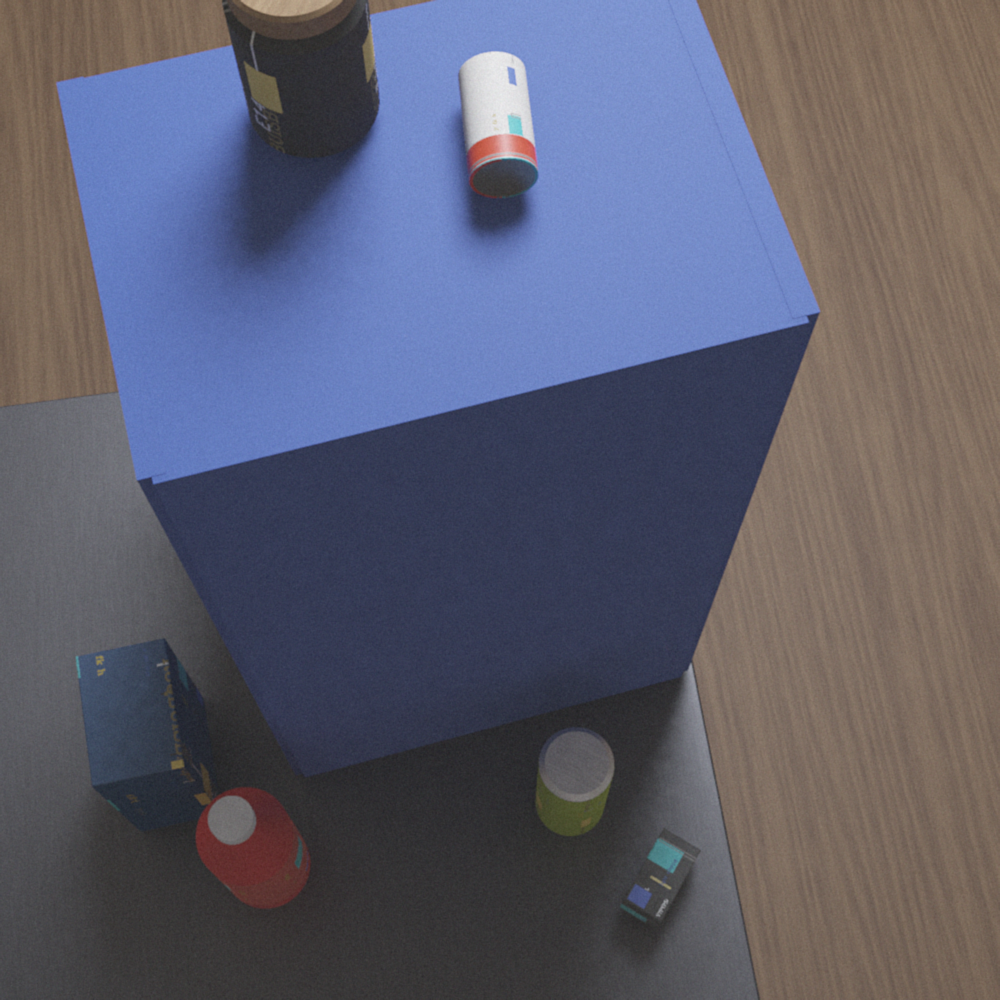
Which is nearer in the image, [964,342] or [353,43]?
[353,43]

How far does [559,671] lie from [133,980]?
394 millimetres

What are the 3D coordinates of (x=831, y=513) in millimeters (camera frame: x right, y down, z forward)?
(413, 17, 1990)

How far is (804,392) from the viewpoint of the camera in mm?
2055

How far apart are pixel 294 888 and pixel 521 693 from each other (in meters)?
0.223

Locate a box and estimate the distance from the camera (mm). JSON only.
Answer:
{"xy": [146, 734], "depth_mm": 1100}

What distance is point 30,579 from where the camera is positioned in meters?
1.314

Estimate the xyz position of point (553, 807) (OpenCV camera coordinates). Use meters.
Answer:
(0.039, 0.222, 1.152)

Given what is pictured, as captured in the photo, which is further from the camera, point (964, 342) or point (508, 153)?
point (964, 342)

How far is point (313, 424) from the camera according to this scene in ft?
2.372

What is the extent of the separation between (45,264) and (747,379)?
155.4cm

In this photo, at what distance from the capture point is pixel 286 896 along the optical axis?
3.913 feet

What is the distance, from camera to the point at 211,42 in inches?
89.42

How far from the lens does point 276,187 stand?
2.532 ft

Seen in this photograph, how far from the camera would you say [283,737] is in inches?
45.09

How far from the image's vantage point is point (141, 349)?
738 millimetres

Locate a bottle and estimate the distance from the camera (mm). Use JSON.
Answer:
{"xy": [253, 847], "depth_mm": 1080}

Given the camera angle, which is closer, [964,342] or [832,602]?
[832,602]

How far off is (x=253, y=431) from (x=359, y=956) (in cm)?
60.5
